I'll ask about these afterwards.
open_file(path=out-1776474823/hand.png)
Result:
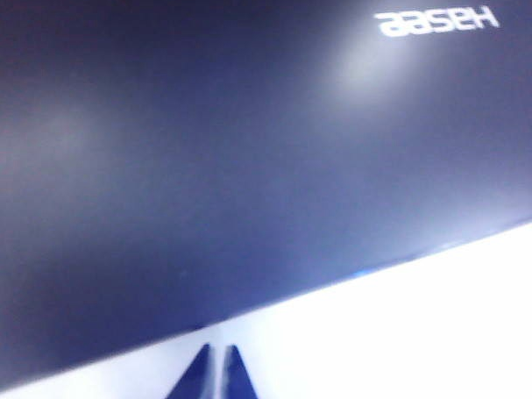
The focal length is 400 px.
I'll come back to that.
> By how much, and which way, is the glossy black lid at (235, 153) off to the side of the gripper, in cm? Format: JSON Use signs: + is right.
{"right_cm": 0.3}
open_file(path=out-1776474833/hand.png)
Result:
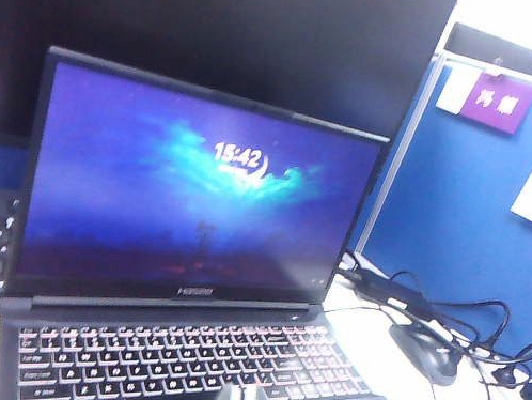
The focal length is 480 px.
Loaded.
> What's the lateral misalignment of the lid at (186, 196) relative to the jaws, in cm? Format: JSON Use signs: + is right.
{"right_cm": -9.7}
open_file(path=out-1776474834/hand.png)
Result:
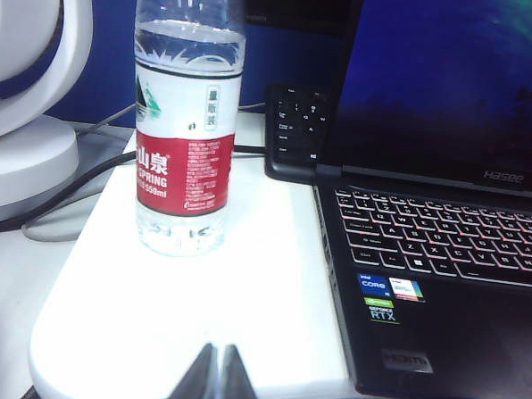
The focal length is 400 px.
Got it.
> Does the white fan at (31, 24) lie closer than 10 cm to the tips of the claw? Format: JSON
{"estimate": false}
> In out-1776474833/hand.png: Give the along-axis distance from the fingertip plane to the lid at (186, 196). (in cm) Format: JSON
{"estimate_cm": 35.3}
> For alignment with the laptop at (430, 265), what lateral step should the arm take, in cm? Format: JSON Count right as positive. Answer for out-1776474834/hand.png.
{"right_cm": 12.8}
